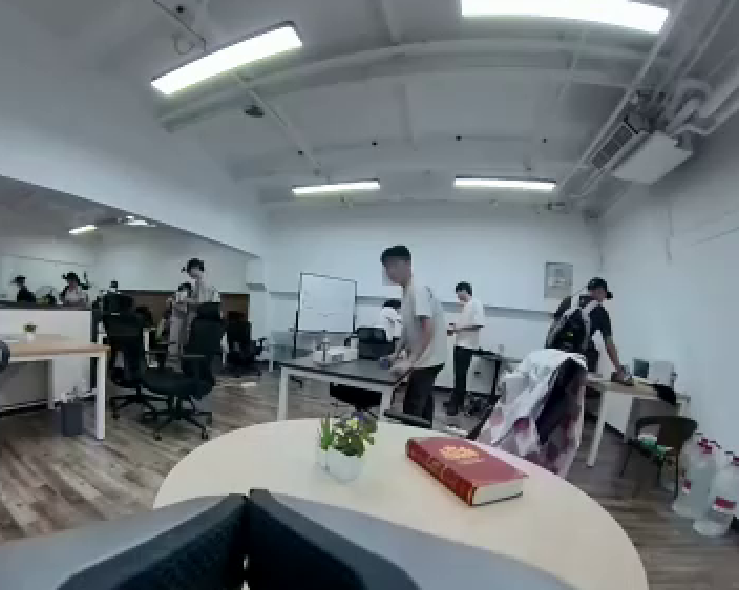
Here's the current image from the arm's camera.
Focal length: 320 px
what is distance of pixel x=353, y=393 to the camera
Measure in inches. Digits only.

107.5

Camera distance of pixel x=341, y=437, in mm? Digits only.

680

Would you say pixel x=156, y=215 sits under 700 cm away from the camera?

yes

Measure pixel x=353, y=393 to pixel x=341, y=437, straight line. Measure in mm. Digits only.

2120

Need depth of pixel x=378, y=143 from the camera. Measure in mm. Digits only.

4553

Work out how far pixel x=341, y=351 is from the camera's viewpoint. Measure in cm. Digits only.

249.4

